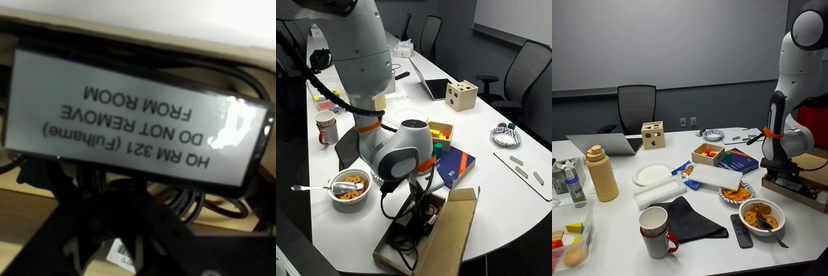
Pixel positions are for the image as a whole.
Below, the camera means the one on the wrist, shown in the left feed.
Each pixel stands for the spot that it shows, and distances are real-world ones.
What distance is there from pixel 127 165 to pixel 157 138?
1.7cm

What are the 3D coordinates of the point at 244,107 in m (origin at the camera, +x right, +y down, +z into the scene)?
(0.042, -0.012, 0.112)

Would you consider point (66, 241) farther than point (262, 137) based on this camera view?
No

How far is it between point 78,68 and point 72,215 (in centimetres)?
5.4

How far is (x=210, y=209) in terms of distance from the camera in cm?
18.4

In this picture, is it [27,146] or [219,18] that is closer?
[27,146]

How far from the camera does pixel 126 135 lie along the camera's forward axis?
0.370 ft

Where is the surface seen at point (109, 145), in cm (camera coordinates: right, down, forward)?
(-1.1, 0.3, 11.3)

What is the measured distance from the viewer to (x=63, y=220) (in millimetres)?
100

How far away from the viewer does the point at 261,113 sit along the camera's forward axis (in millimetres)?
113

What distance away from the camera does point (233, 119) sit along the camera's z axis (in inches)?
4.46

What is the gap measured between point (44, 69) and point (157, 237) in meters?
0.07

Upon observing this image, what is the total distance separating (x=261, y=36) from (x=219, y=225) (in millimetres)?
122

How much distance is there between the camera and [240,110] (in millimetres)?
112

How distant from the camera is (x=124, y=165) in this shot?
0.380 ft

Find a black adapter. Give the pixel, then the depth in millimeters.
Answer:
(129, 119), 111 millimeters

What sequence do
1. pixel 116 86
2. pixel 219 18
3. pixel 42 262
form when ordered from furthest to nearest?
1. pixel 219 18
2. pixel 116 86
3. pixel 42 262

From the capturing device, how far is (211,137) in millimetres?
115
